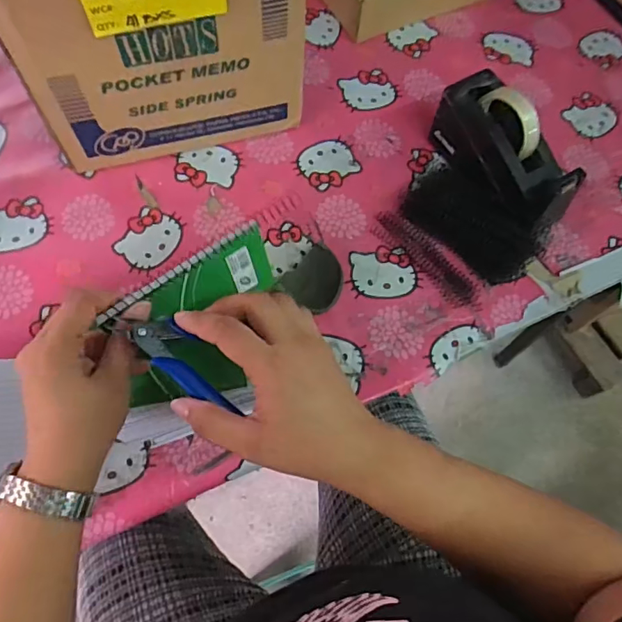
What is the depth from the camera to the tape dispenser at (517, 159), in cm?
63.0
